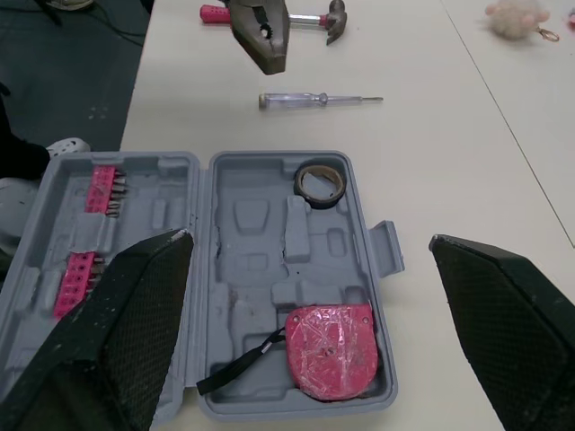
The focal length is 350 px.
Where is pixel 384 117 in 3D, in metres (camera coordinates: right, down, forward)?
(0.100, -0.102, 0.355)

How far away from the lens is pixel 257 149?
12.71 inches

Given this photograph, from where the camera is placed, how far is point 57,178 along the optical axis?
0.273 metres

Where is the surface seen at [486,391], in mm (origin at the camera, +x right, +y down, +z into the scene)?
(44, 39, 76)

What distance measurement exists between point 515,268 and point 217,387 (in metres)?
0.180

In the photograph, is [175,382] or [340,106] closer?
[175,382]

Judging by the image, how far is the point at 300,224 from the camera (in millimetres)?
270

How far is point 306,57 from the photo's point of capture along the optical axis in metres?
0.397

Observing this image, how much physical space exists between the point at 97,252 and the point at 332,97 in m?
0.260

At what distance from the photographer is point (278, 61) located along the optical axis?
0.161 m

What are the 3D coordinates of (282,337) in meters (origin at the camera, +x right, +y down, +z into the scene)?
(-0.003, 0.078, 0.227)

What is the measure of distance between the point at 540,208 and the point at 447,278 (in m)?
0.291

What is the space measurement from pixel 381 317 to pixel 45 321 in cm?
21.8

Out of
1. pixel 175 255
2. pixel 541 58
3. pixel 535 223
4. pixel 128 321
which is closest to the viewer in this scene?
pixel 128 321

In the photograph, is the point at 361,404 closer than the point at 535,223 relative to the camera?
Yes

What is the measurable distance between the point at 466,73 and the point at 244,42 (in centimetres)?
34.7

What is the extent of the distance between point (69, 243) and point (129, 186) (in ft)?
0.217

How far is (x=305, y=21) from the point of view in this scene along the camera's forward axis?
0.422 meters

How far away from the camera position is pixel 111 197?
0.271 metres

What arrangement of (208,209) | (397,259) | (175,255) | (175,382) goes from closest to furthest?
(175,255), (175,382), (397,259), (208,209)

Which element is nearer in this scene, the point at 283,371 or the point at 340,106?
the point at 283,371

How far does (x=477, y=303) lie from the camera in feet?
0.258

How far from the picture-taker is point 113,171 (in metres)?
0.281
